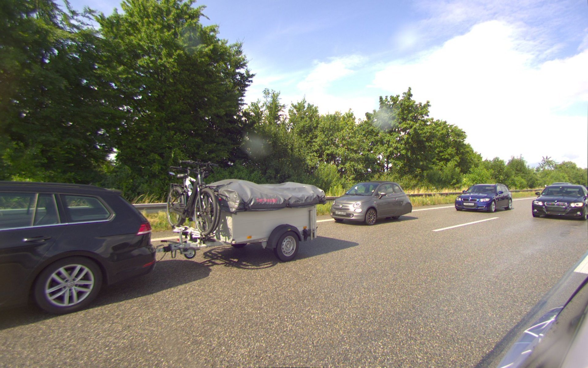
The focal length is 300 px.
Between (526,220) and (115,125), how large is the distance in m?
16.2

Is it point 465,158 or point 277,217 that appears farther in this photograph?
point 465,158

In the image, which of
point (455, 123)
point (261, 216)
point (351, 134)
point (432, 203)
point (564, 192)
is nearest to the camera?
point (261, 216)

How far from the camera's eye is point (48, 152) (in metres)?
10.7

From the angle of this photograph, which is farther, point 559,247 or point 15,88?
point 15,88

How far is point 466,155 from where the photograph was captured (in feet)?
160

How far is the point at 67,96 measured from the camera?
10.2 meters

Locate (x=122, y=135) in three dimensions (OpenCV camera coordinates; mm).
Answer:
(-6757, -1732, 12222)

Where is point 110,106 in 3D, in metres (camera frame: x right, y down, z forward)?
(-6.96, -2.75, 11.78)

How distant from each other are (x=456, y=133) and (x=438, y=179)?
11960 mm

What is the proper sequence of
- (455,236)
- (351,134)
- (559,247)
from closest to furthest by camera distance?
(559,247)
(455,236)
(351,134)

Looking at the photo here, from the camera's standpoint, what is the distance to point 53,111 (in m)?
10.2

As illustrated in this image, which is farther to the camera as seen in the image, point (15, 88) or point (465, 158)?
point (465, 158)

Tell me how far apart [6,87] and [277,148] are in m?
11.4

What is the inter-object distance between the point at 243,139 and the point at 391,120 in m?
12.6

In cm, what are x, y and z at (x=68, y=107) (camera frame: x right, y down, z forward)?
(-770, -243, 1058)

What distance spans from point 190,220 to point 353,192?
7156mm

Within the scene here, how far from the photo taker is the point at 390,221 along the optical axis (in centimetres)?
1119

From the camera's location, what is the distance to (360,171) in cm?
2894

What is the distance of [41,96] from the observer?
10168mm

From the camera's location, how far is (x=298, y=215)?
6.06 metres

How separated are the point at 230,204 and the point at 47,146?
401 inches

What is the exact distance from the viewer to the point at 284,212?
582 cm
